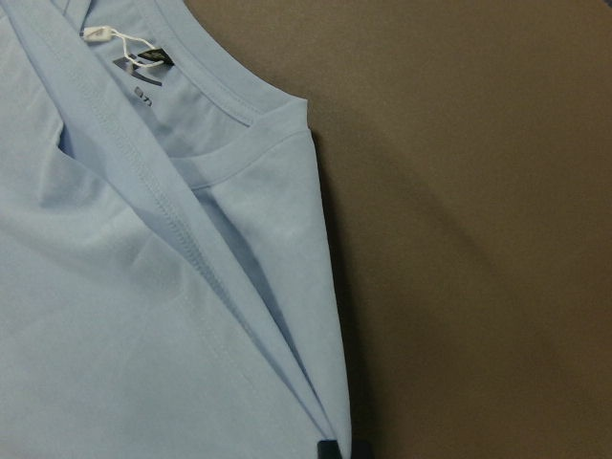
Q1. Where along the depth axis is pixel <426, 68>, counting from the camera in cm?
A1. 22.2 cm

Q2. depth from camera for pixel <112, 387>
I need it in cm.
A2. 21.2 cm

Q3. Depth reading at pixel <88, 238> in cm?
A3. 22.8 cm

Q4. distance camera pixel <68, 282>
I need it in cm.
A4. 23.1 cm

